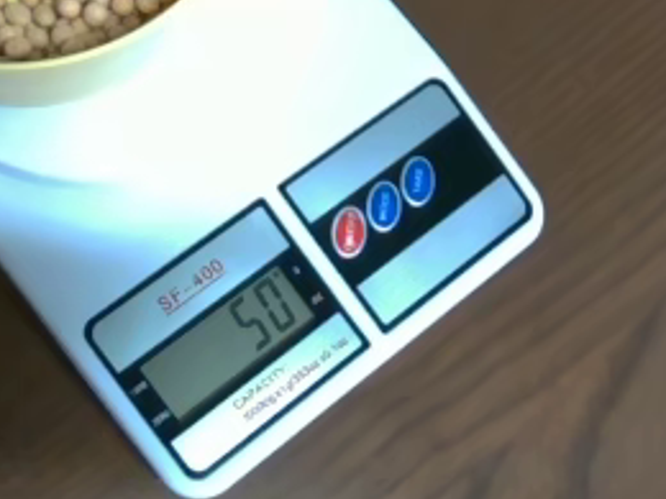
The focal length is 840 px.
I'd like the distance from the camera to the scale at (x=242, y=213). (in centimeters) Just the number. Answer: 24.7
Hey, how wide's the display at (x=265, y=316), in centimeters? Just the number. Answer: 1.9
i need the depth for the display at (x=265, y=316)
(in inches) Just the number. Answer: 9.7
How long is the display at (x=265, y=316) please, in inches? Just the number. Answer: 2.0
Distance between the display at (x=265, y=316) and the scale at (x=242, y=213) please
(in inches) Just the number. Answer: 1.2
